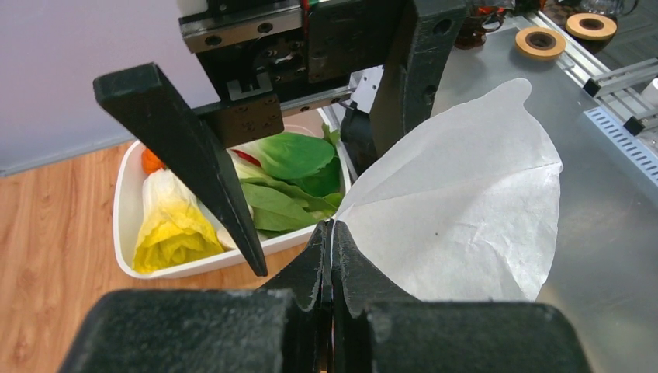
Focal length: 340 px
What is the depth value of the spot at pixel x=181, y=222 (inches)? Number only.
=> 18.1
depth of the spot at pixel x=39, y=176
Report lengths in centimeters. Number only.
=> 65.9
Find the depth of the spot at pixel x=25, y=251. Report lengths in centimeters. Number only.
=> 57.4
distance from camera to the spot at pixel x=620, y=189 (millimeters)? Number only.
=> 551
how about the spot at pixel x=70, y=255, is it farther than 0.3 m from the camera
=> Yes
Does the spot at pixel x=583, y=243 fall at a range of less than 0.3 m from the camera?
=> No
